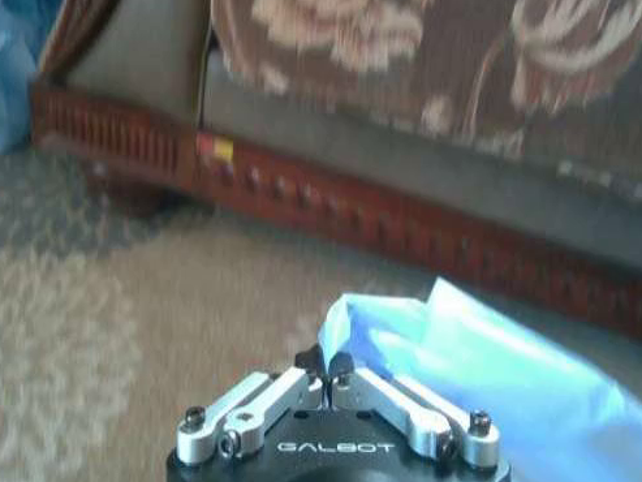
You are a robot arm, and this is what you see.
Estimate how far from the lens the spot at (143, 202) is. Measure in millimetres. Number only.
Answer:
718
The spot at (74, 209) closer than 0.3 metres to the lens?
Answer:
no
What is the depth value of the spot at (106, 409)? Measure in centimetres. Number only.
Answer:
48.2
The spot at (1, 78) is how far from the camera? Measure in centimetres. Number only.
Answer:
71.1
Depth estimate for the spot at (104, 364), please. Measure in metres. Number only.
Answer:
0.519
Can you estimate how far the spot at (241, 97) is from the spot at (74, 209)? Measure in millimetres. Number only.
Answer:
344
